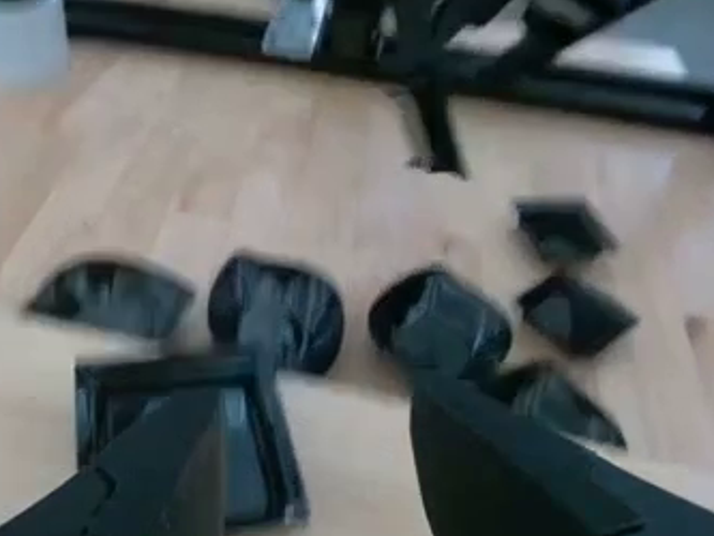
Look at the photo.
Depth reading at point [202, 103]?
62.7 centimeters

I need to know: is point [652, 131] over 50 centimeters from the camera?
yes

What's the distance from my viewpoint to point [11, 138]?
54.6 centimeters

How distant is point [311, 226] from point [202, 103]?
18.7 centimeters

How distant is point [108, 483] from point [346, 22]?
66.3 centimeters

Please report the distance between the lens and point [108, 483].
6.7 centimeters

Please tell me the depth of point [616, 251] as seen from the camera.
56.2 centimeters

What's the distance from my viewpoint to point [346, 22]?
67.7 centimeters

